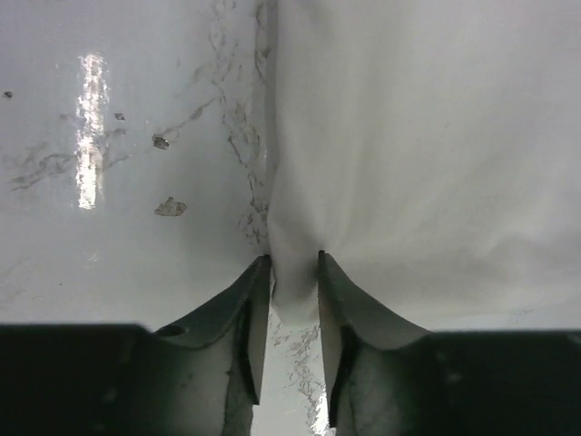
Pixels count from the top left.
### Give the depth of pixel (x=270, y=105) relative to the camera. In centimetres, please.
around 12.9 centimetres

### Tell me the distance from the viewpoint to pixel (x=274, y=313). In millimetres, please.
around 164 millimetres

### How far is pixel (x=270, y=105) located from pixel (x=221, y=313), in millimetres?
around 78 millimetres

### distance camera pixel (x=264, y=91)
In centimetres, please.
around 12.7 centimetres

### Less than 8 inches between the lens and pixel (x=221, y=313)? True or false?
true

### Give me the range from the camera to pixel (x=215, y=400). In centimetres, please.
around 6.0 centimetres

